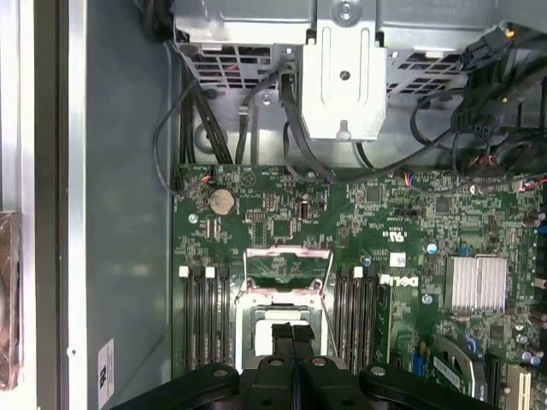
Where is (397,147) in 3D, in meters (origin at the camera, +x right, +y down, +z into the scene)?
(0.108, -0.054, 0.293)

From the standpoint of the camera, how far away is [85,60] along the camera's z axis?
126mm

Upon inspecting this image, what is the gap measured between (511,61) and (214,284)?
0.255 metres

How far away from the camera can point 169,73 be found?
0.872ft

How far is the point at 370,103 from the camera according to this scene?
19.4cm

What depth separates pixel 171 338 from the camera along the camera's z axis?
28.7 cm

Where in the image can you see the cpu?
[269, 331]

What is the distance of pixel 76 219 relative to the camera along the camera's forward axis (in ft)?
0.421

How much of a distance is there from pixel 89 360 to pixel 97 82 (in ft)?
0.387

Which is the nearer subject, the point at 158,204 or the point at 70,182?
the point at 70,182

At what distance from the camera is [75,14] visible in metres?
0.124

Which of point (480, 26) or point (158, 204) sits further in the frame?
point (158, 204)

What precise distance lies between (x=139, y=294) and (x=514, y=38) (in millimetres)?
268

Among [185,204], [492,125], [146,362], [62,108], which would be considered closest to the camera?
[62,108]

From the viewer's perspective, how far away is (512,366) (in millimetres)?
287

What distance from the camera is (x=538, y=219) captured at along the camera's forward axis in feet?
0.892

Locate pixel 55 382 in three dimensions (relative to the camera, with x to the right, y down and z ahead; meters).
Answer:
(-0.084, 0.067, 0.130)

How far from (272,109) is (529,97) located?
0.180 m

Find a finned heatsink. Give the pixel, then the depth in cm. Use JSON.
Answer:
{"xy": [479, 283], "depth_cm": 27.6}
